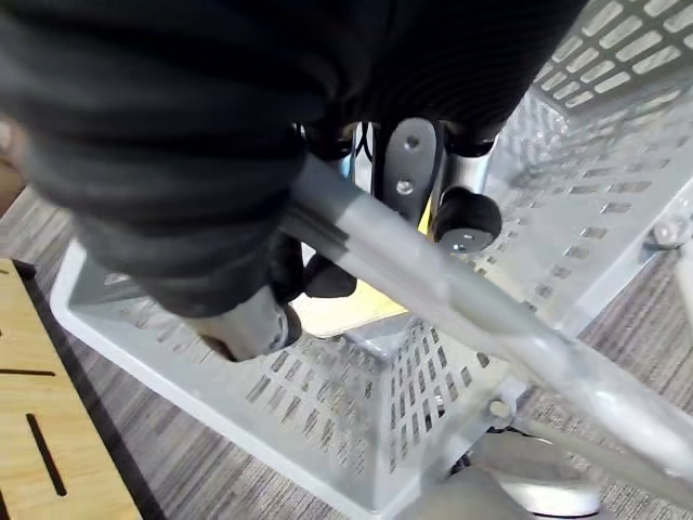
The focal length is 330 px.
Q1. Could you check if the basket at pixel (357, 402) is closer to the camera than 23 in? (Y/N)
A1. Y.

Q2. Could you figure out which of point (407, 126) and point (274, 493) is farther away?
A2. Point (274, 493).

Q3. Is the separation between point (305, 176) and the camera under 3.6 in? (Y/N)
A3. Y.

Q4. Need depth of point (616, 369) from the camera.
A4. 3.4 in.

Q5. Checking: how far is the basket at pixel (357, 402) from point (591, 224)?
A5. 9.4 in.

